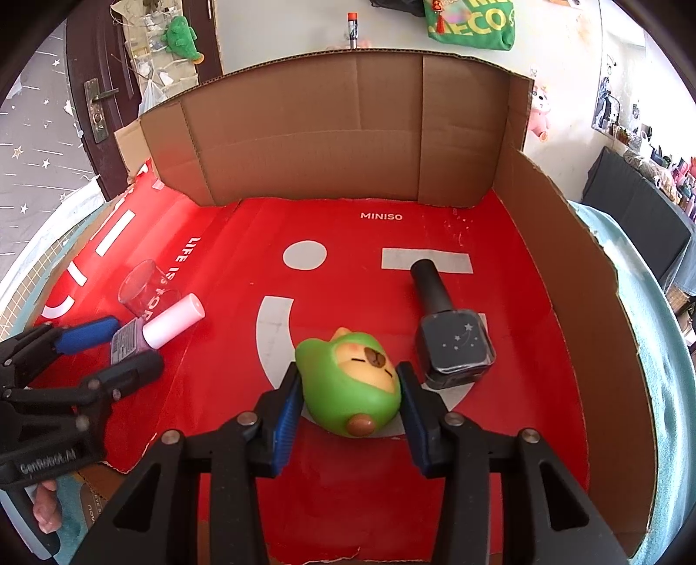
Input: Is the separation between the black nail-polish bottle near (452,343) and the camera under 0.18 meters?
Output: yes
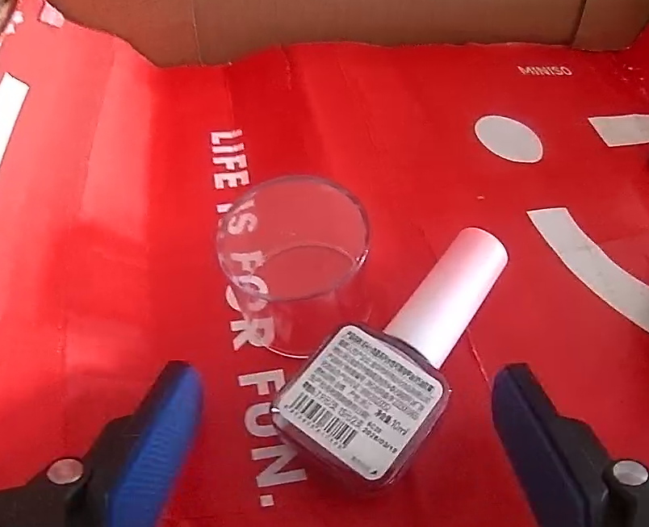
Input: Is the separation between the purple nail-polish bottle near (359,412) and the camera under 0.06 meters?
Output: no
